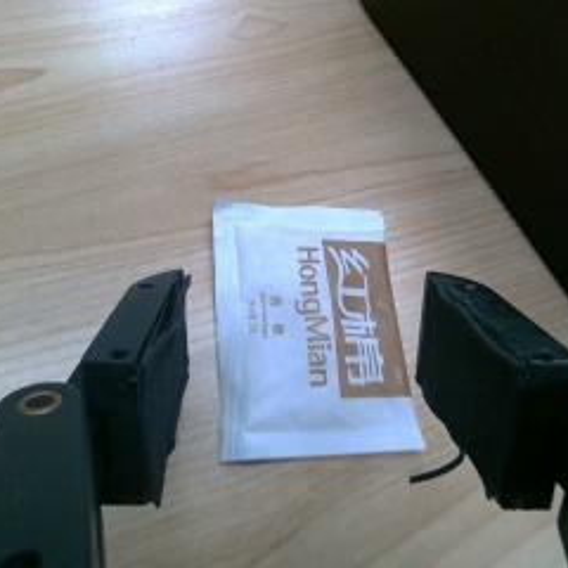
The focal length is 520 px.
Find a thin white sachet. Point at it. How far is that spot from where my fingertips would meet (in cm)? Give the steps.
Where the fingertips would meet: pixel (304, 318), depth ≈ 11.4 cm
Thin white sachet: pixel (313, 384), depth ≈ 12.9 cm
Forward = object depth - fingertip depth = 12.9 - 11.4 = 1.5 cm
Right of the fingertips ≈ 0.4 cm
Down from the fingertips ≈ 1.8 cm
Distance = sqrt(forward^2 + right^2 + down^2) = sqrt(1.5^2 + 0.4^2 + 1.8^2) = 2.4 cm
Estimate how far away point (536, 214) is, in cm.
15.3
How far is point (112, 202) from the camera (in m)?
0.142
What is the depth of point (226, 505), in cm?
11.6
